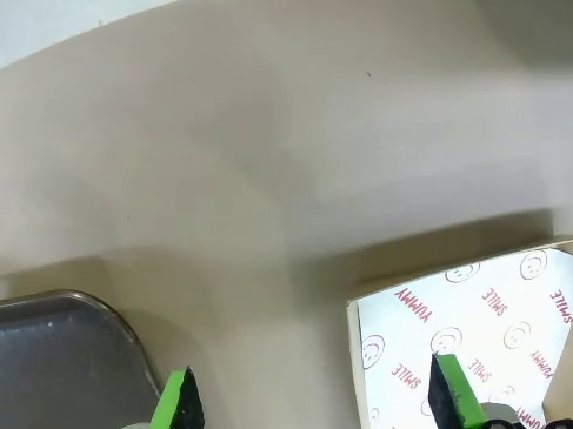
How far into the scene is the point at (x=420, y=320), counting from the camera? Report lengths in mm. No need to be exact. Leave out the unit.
195

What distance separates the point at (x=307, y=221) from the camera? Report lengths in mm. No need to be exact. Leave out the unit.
184

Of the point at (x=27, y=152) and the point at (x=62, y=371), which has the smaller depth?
point at (x=27, y=152)

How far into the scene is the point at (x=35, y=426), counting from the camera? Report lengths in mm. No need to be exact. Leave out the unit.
208

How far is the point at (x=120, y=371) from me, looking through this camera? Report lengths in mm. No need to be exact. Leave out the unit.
197

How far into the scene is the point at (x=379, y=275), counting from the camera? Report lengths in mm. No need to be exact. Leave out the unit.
191

